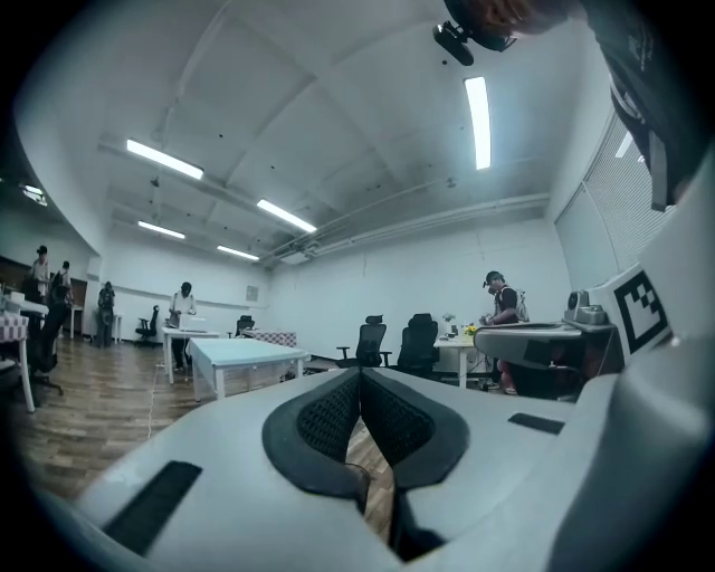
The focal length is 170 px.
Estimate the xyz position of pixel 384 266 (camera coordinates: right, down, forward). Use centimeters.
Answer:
(57.2, -42.3, 363.2)

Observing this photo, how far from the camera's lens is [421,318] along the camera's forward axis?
236.0 centimetres

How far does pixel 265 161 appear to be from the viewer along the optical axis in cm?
231.3

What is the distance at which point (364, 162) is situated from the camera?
2645 mm

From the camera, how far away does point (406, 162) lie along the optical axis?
2.570 m

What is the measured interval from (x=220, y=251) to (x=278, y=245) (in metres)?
1.863

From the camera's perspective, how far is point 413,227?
2.906m

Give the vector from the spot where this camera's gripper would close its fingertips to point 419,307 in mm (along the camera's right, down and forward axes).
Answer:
(1137, 363, 2946)

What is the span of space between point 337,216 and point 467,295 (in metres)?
3.398

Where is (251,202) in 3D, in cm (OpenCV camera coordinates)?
(-222.7, -173.7, 296.8)

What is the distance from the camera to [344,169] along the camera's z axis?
2.761 metres

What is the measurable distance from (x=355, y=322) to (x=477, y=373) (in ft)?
8.522

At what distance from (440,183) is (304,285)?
430.9 centimetres

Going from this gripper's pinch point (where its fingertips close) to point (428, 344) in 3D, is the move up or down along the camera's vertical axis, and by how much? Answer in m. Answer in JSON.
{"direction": "down", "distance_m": 0.699}

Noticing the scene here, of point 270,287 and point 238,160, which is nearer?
point 238,160

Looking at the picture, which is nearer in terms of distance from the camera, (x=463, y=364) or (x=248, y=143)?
(x=463, y=364)

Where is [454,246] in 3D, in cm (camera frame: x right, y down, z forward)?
(180.5, -74.8, 290.0)

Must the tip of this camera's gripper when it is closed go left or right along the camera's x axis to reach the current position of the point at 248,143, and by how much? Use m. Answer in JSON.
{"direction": "left", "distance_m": 1.749}

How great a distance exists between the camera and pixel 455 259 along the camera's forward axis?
9.347ft

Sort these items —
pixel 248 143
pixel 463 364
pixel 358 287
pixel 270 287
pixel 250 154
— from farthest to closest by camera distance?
pixel 270 287, pixel 358 287, pixel 250 154, pixel 248 143, pixel 463 364

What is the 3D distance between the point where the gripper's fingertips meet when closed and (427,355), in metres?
1.845

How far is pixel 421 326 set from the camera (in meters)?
2.228

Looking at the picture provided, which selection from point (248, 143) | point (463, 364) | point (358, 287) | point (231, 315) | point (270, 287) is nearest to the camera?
point (463, 364)

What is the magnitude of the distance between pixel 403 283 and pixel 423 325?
125.2cm

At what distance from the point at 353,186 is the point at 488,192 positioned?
274.2 centimetres

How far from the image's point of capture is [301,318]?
4731 mm
